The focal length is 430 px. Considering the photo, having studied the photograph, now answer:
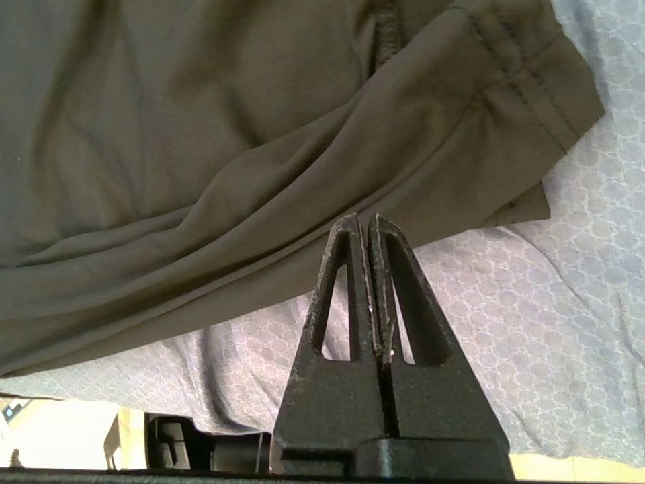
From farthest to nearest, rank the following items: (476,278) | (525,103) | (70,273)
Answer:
1. (70,273)
2. (476,278)
3. (525,103)

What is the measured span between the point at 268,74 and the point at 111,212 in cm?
11.5

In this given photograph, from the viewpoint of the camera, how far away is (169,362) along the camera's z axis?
249mm

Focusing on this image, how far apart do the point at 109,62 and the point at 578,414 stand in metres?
0.264

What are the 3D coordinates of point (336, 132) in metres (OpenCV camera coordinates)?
(0.005, -0.041, 0.164)

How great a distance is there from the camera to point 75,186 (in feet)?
0.774

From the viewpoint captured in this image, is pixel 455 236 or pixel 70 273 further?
pixel 70 273

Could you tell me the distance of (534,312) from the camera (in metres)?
0.170

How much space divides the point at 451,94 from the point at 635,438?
161 mm

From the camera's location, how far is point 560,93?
0.139 meters

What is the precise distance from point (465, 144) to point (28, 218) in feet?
0.819

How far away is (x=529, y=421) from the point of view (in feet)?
0.616

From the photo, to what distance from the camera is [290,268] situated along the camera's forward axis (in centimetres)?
17.8

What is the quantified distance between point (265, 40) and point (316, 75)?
1.03 inches

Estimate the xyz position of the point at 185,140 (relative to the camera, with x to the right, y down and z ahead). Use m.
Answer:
(-0.062, -0.046, 0.197)

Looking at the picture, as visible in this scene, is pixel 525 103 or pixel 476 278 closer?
pixel 525 103

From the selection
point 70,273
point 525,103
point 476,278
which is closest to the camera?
point 525,103

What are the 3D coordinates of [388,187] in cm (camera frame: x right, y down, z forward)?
(2.3, -1.9, 15.5)

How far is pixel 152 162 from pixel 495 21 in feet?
0.520

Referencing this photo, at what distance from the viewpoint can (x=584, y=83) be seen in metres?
0.137

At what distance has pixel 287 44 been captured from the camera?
0.581 feet

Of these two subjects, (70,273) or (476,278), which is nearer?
(476,278)

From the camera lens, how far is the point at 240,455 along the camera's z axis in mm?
657
